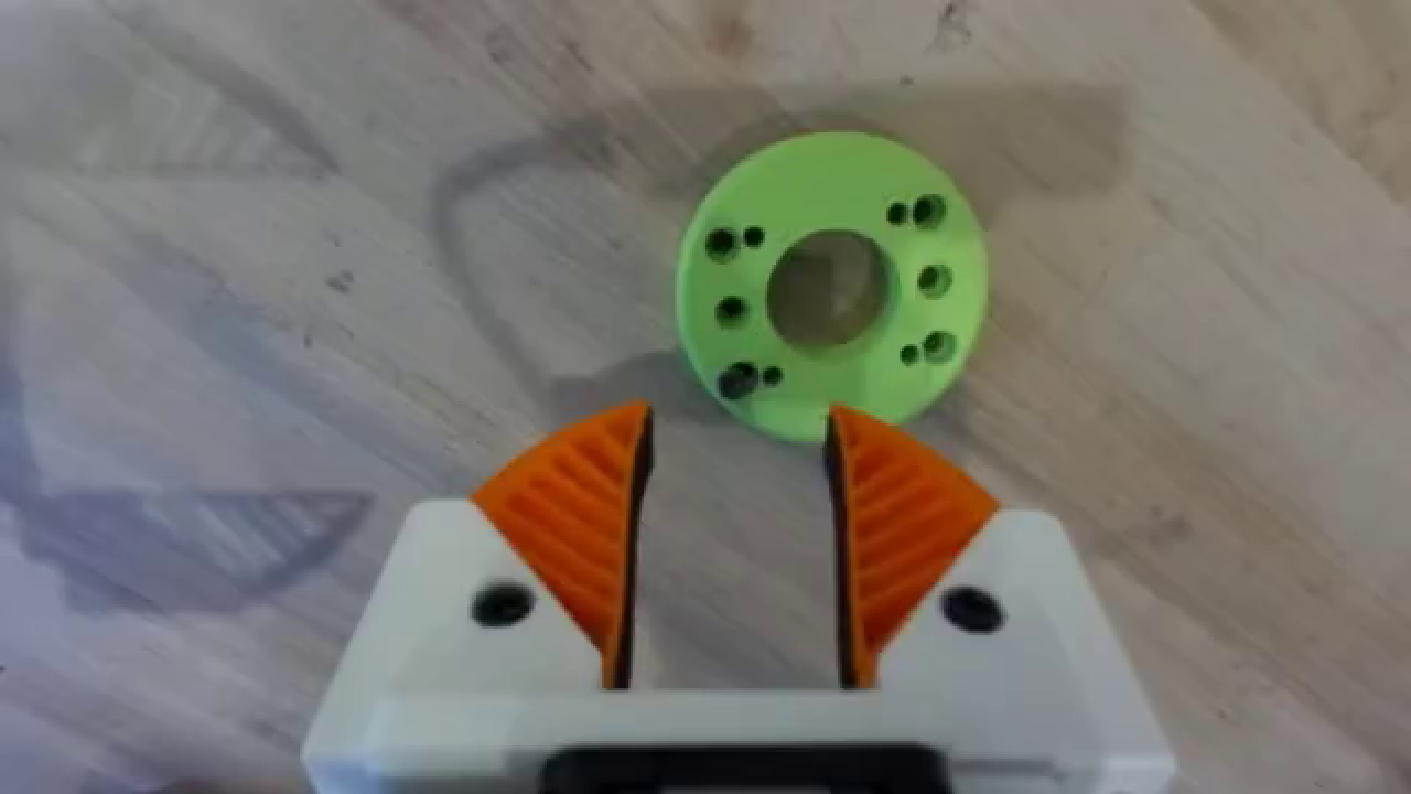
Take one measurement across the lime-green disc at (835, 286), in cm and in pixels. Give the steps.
Real size: about 8.6 cm
Endpoints: (677, 286), (986, 286)
Size in pixels = 986 - 677 = 309 px
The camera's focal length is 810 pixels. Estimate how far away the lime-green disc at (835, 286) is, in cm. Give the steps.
Distance = focal length * real size / size in pixels = 810 * 8.6 / 309 = 22.5 cm
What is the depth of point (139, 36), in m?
0.217
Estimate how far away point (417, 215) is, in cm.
23.2
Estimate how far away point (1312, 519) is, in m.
0.269
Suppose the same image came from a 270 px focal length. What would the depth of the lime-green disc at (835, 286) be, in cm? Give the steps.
Distance = focal length * real size / size in pixels = 270 * 8.6 / 309 = 7.5 cm
